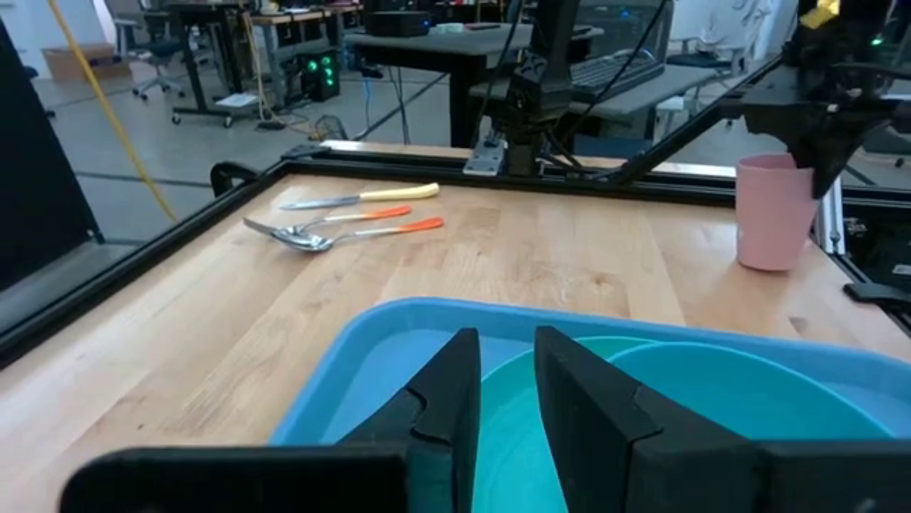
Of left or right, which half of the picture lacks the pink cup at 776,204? left
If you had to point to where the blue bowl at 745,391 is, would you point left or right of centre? right
